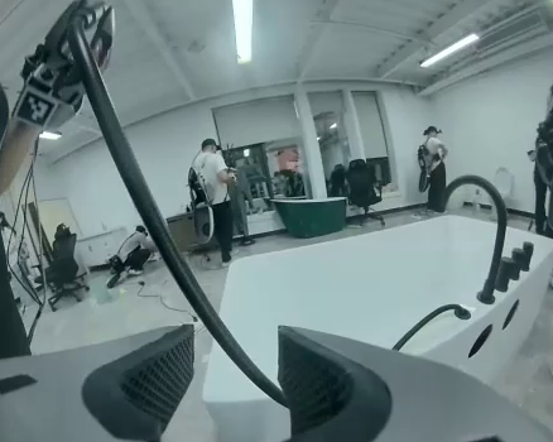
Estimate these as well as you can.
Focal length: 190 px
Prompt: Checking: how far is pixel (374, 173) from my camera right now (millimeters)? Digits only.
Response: 3261

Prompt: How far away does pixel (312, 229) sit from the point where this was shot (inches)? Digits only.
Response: 113.9

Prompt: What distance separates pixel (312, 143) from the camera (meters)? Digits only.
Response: 3.253

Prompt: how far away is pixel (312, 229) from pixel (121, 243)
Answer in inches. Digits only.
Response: 125.7

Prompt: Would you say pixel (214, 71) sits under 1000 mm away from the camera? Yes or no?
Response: No

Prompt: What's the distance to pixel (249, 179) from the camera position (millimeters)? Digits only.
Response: 3265

